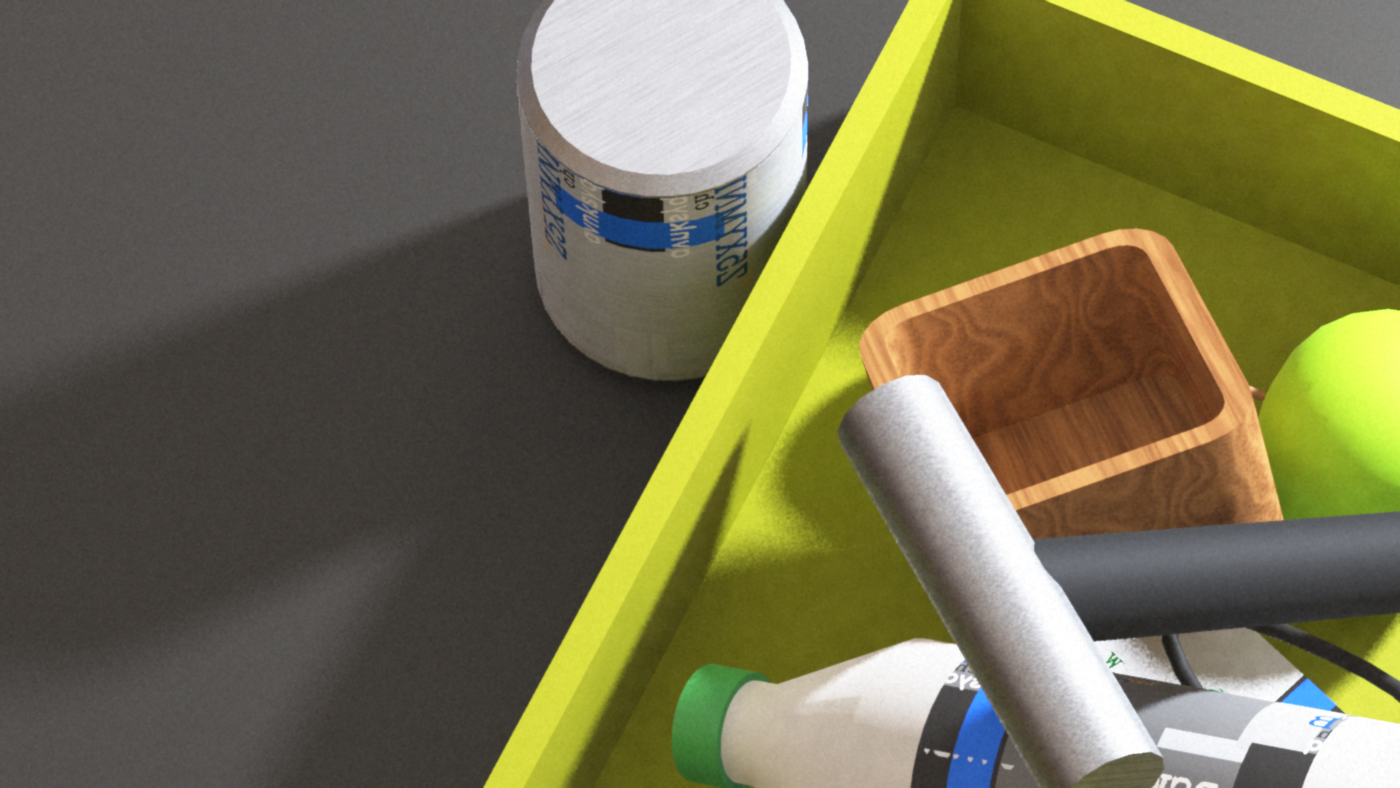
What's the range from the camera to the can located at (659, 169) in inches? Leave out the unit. 46
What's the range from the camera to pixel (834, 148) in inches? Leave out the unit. 48
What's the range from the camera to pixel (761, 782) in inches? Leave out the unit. 46
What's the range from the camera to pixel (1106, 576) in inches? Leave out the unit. 42
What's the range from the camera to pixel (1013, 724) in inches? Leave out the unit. 41
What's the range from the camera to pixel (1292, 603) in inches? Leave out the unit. 44
